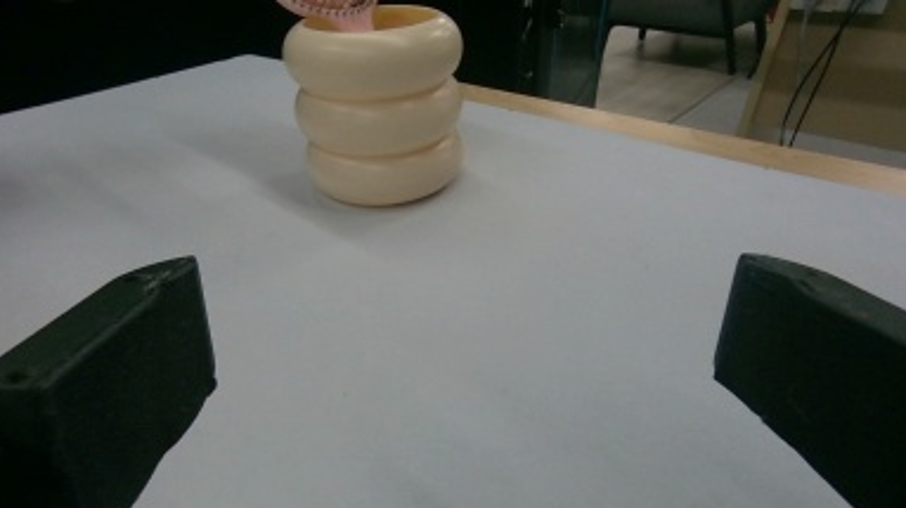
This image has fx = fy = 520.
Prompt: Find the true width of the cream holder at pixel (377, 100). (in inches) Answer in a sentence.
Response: The breadth of the cream holder at pixel (377, 100) is about 3.7 in.

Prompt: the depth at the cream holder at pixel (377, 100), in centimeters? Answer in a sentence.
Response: The distance from the camera to the cream holder at pixel (377, 100) is 27.8 cm.

